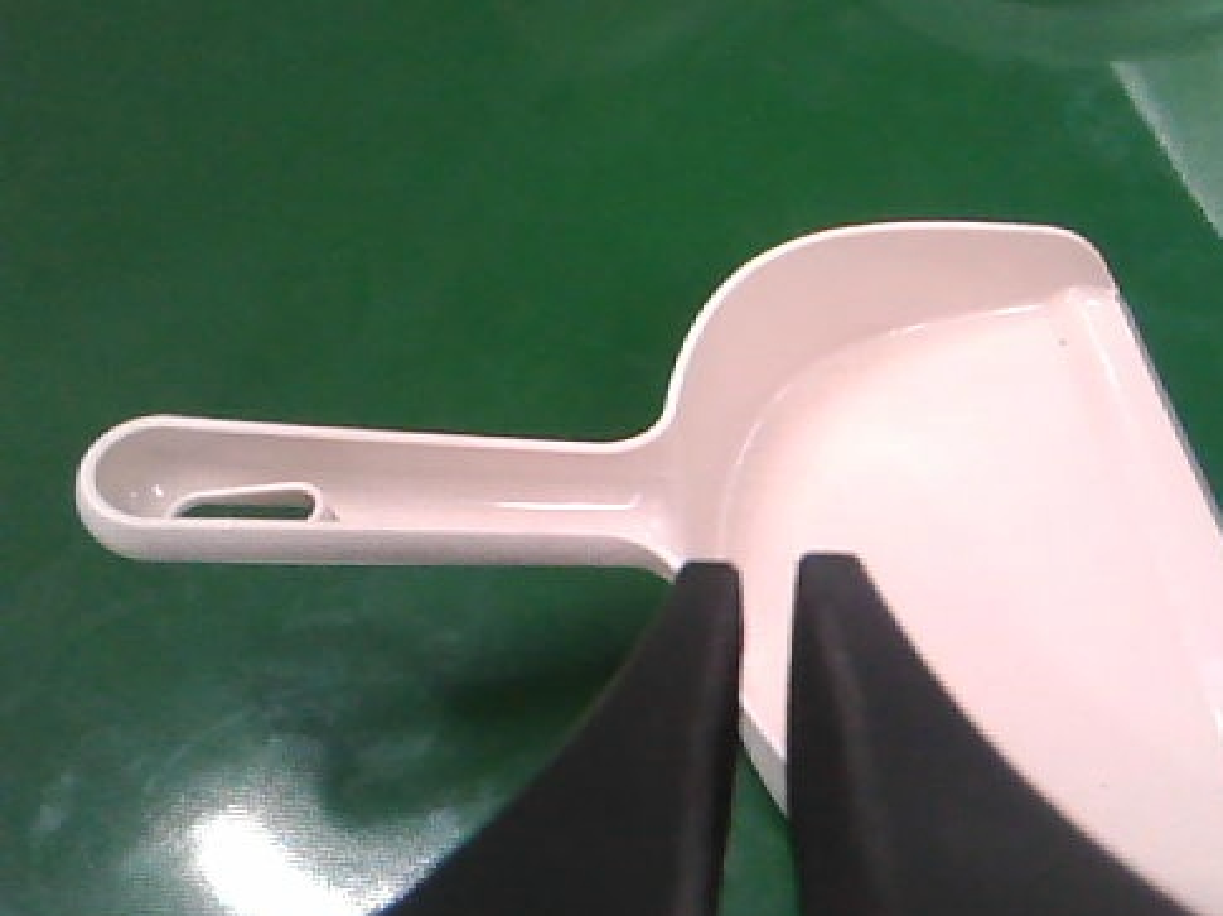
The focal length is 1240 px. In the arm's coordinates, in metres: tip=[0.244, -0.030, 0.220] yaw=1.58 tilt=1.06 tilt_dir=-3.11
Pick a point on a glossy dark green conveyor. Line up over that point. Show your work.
Glossy dark green conveyor: at (412, 87)
Where the gripper would land: (766, 662)
Gap right in the image ≈ -0.139 m
Gap up in the image ≈ 0.334 m
Image right, in the arm's axes = (cos(yaw), sin(yaw)) = (cos(1.58), sin(1.58)) = (-0.009, 1.000)
Image up, in the arm's axes = (-sin(yaw), cos(yaw)) = (-1.000, -0.009)
Move = gap right × image right + gap up × image up = -0.139 × (-0.009, 1.000) + 0.334 × (-1.000, -0.009) = (-0.333, -0.142) m
Target = tip + move = (0.244, -0.030) + (-0.333, -0.142) = (-0.089, -0.172) m
Distance to move = √((-0.333)² + (-0.142)²) = 0.362 m
Lined up to begin with (within 0.02 m)? 0.362 ≥ 0.02, so no
